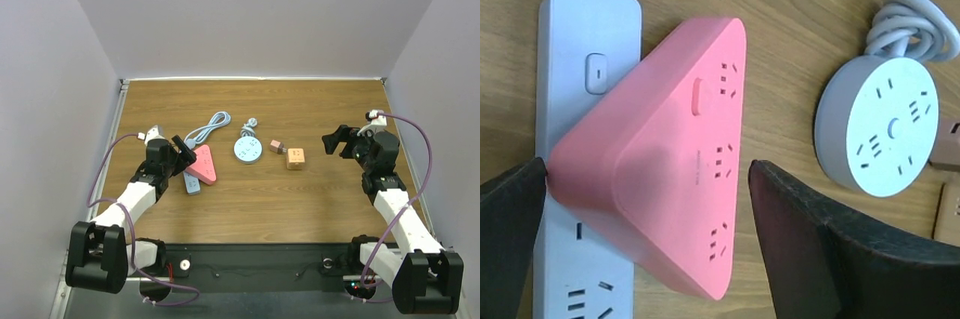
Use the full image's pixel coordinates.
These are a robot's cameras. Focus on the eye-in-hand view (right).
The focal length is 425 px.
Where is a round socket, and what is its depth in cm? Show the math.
Position in the image: (877, 127)
Endpoints: (860, 190), (892, 59)
Size in the image = √((892 - 860)² + (190 - 59)²) = 135 px
Real size ≈ 9.2 cm
Depth = focal length × real size / size in the image = 425 × 9.2 / 135 = 29.0 cm
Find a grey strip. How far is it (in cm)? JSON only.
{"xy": [590, 273], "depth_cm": 19.1}
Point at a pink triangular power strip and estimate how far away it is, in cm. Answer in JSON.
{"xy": [672, 159], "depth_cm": 17.3}
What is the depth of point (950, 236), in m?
0.372
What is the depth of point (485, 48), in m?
0.191
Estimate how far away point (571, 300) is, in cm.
18.8
